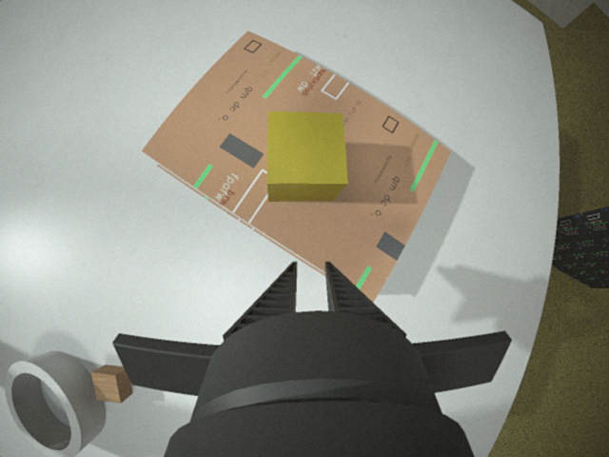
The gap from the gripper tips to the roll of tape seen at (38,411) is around 316 mm.
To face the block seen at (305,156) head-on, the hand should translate 3 mm to the left and 48 mm up.
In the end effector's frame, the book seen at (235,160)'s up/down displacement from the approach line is 41 mm up.
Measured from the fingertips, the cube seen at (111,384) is 197 mm away.
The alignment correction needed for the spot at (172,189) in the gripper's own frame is 116 mm to the left and 15 mm up.
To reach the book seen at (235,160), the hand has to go left.
